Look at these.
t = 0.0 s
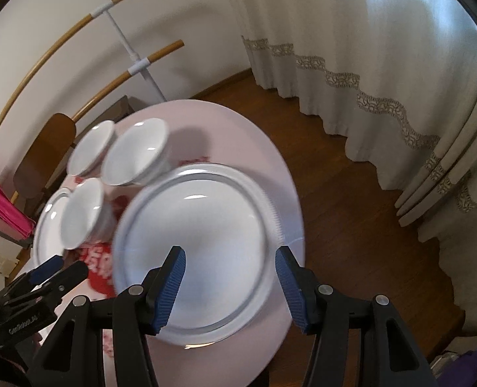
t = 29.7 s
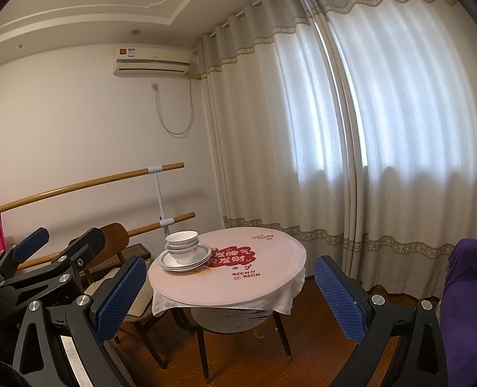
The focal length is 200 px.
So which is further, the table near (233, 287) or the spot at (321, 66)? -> the spot at (321, 66)
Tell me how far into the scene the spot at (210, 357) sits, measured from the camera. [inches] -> approximately 36.1 in
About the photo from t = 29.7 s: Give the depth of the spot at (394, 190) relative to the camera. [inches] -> approximately 39.0 in
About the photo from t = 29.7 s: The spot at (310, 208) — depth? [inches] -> approximately 57.0 in
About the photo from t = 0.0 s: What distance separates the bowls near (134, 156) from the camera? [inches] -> approximately 11.2 in
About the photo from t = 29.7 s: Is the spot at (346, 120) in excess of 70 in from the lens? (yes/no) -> no
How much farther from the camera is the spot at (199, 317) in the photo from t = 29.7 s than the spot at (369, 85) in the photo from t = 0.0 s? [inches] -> 5.3 in
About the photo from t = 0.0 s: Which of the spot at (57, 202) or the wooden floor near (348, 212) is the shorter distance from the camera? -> the spot at (57, 202)
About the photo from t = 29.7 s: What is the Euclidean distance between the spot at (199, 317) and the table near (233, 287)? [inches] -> approximately 12.3 in
